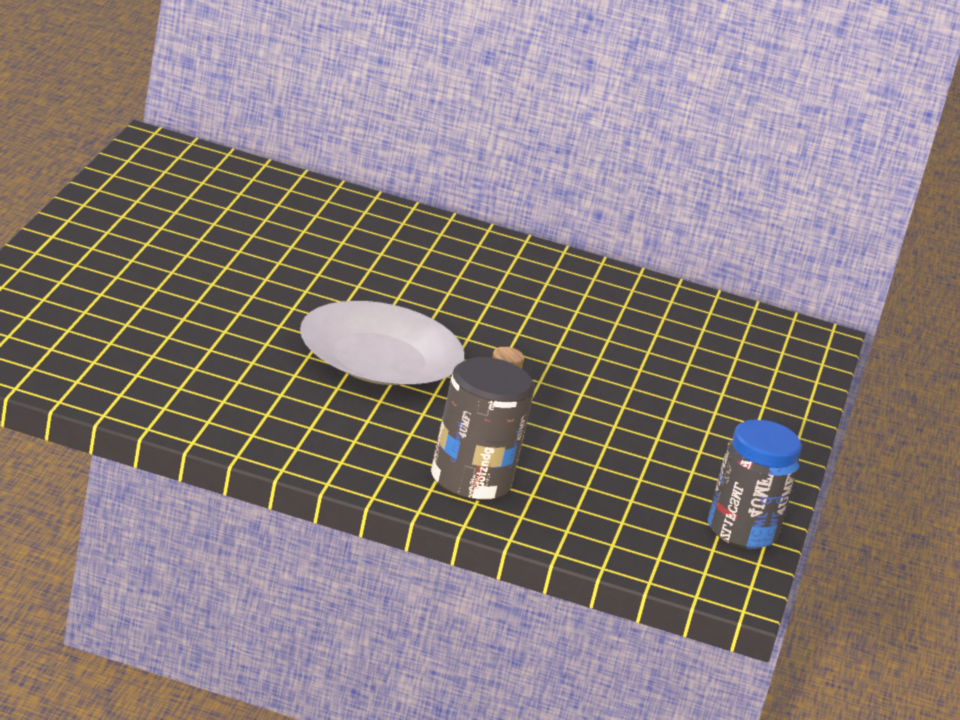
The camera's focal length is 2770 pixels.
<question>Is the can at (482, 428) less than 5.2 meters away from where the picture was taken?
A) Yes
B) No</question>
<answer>A</answer>
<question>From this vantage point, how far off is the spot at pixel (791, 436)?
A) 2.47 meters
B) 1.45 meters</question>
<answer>A</answer>
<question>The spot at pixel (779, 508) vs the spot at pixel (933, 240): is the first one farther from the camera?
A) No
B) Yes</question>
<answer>A</answer>
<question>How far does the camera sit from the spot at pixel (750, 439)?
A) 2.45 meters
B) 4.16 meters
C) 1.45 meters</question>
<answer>A</answer>
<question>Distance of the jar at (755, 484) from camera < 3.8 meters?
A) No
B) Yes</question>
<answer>B</answer>
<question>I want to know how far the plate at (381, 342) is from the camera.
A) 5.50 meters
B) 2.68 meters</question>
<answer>B</answer>
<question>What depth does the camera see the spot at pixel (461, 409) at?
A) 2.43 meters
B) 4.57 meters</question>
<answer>A</answer>
